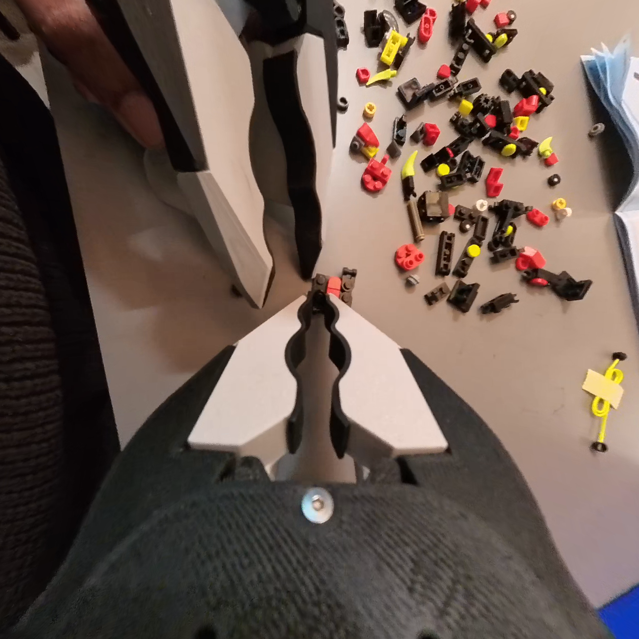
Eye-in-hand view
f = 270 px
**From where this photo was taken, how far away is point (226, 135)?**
8.4 cm

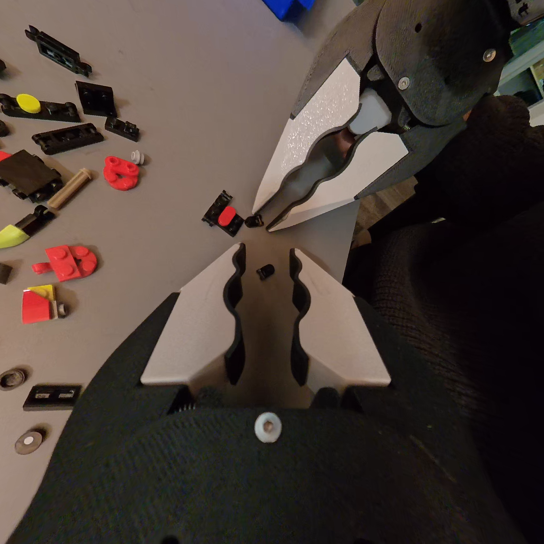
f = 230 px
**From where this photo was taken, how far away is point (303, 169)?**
21.7 cm

